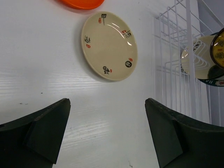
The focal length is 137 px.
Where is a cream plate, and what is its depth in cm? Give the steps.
Location: (109, 45)
Edge pixels: (92, 15), (125, 78)
Span in the image = sqrt((125 - 92)^2 + (78 - 15)^2) = 71 px
Physical span: about 14.8 cm
Depth = focal length * physical span / span in the image = 137 * 14.8 / 71 = 28.6 cm
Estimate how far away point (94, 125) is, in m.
0.270
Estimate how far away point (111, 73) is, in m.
0.303
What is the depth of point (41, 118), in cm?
9.2
